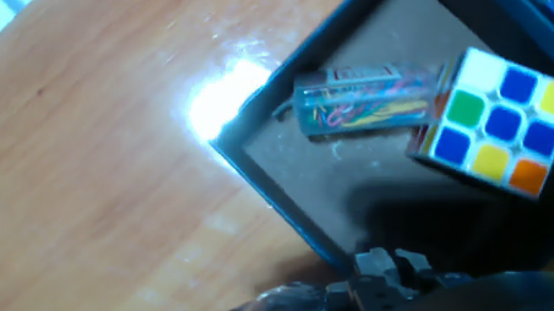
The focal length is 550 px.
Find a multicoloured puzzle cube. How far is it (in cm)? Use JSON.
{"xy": [495, 137], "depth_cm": 26.0}
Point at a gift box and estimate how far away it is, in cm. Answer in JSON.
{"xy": [364, 198], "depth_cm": 31.9}
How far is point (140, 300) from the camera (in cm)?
32.3
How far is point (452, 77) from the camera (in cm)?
27.1
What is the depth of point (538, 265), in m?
0.25
